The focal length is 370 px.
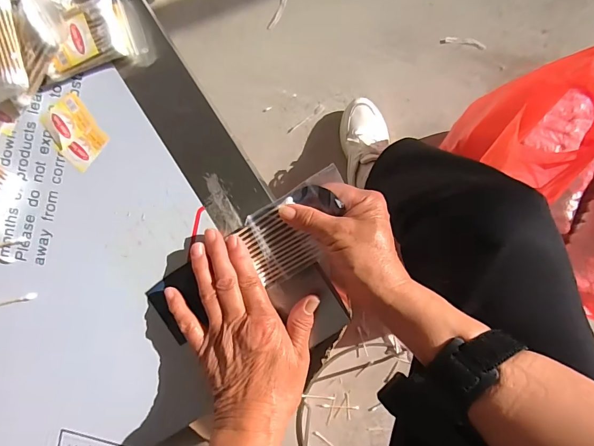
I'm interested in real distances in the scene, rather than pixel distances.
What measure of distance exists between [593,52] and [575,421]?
15.04 inches

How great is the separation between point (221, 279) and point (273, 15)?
70.8 centimetres

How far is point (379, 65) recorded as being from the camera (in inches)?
30.70

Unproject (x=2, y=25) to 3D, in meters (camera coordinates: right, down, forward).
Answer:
(-0.250, -0.168, 0.309)

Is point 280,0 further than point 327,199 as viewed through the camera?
Yes

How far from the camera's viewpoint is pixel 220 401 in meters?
0.291

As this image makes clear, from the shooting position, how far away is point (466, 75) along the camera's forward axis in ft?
2.511

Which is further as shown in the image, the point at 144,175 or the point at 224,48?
the point at 224,48

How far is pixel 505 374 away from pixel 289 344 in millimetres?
155

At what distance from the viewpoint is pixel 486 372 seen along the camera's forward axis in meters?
0.241

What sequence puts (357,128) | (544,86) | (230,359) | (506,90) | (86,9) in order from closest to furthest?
(230,359)
(86,9)
(544,86)
(506,90)
(357,128)

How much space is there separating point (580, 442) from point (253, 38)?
2.752ft

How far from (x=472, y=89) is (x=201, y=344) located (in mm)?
737

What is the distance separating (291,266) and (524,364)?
0.186 m

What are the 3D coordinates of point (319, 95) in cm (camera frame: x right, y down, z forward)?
(4.8, -27.7, 79.5)

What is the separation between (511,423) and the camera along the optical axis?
231mm

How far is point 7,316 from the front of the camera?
1.276 ft

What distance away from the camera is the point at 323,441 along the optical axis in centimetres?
76.7

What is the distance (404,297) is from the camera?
0.891ft

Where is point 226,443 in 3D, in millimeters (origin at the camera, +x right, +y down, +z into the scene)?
(-53, 164, 272)

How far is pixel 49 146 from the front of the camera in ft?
1.149

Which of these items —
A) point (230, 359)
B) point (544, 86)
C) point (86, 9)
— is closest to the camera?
point (230, 359)

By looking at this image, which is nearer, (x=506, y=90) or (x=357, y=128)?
(x=506, y=90)
